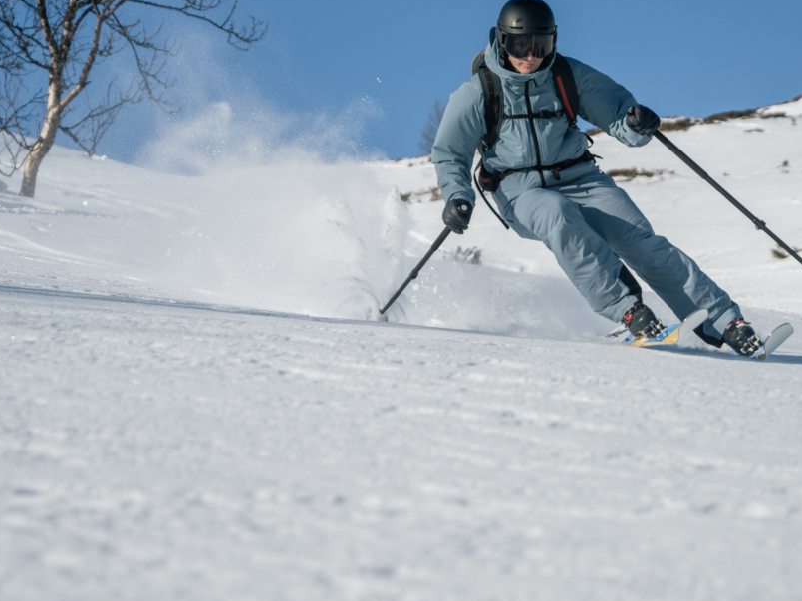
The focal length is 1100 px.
Along the viewing direction, how far away is the light blue ski pant?
4.92 metres
Estimate how far from the lens the ski near (668,332) is.
4.81 metres
How far from the camera would you say pixel (346,241) is?
7.34 metres
From the camera, how far is pixel (535,86)?
5.11 metres
From the camera, how far is pixel (667,270)?
5.00 metres
Along the viewing direction, how far away is pixel (538,100)?
5.12 metres
Find the distance between the light blue ski pant near (606,244) and the ski near (668,332).
0.49 metres
Pixel (535,86) to pixel (667,270), how far?
1.05 metres
